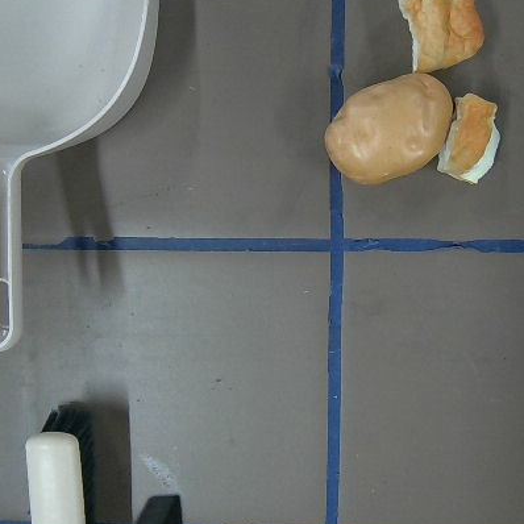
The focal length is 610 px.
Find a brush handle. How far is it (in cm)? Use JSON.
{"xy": [54, 466], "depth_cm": 44.6}
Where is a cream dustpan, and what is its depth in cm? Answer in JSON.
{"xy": [21, 62], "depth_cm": 46.3}
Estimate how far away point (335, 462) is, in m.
0.500
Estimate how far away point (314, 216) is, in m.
0.474
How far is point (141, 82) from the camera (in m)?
0.455
